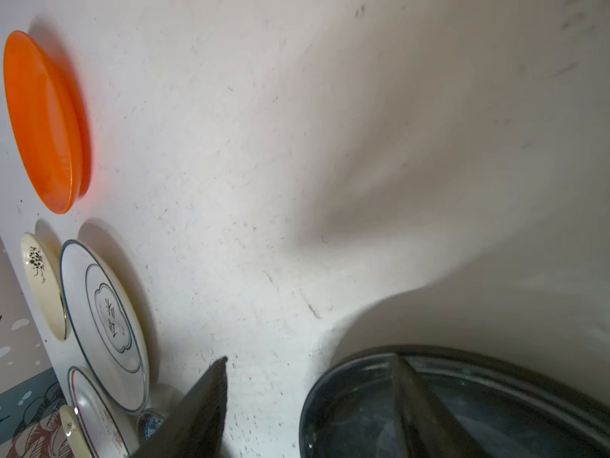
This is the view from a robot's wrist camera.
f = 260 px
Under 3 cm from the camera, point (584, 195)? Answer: no
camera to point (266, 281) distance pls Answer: 14.8 cm
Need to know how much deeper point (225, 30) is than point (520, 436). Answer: 3.8 cm
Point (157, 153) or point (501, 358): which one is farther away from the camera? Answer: point (157, 153)
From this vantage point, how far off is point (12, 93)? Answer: 26.9 cm
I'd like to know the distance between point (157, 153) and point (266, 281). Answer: 11.5 cm
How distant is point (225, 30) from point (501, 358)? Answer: 17.6 cm
